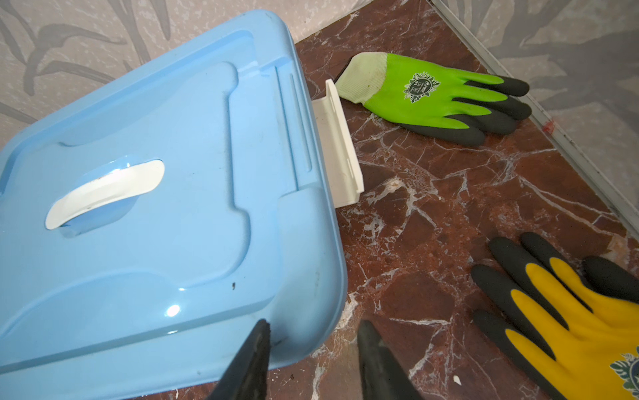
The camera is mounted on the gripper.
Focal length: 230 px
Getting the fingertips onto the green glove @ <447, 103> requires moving 0.18 meters to the right, 0.06 meters up and 0.25 meters forward.
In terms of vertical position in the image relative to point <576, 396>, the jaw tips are further up.
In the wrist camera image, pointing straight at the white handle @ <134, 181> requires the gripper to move up.
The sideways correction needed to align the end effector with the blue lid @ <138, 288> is 0.10 meters to the left.
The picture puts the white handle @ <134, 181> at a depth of 0.16 meters.
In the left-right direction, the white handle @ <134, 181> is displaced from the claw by 0.13 meters to the left.
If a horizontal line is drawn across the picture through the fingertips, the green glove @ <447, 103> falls above it.
